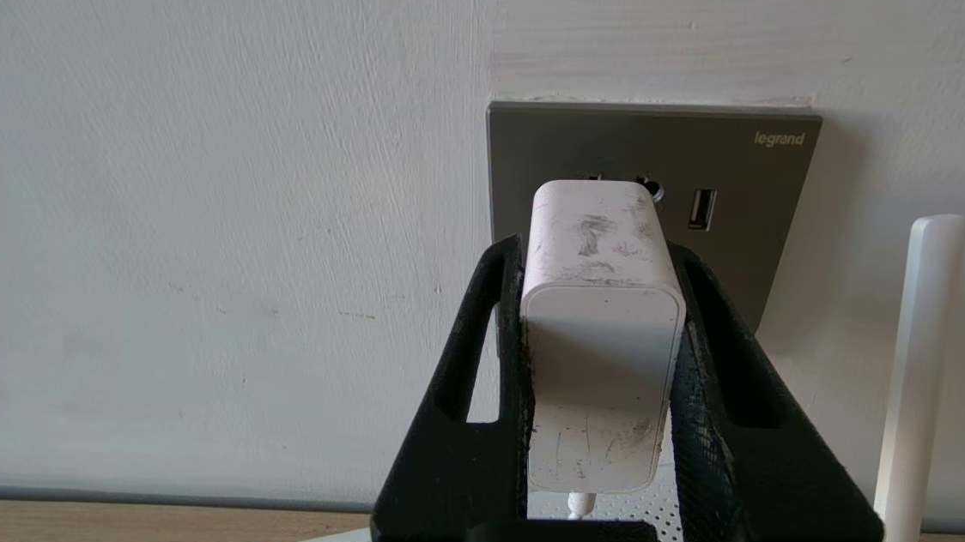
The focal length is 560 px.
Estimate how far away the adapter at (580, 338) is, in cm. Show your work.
True size: about 2.7 cm
Opposite edges: (525, 338), (680, 338)
Size in the image = 680 - 525 = 155 px
Depth = focal length * true size / size in the image = 560 * 2.7 / 155 = 9.8 cm
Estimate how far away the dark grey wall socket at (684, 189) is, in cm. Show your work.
True size: about 9.1 cm
Opposite edges: (487, 128), (791, 223)
Size in the image = sqrt((791 - 487)^2 + (223 - 128)^2) = 318 px
Depth = focal length * true size / size in the image = 560 * 9.1 / 318 = 16.0 cm
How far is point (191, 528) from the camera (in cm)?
25.3
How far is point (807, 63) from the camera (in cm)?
14.4
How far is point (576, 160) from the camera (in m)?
0.154
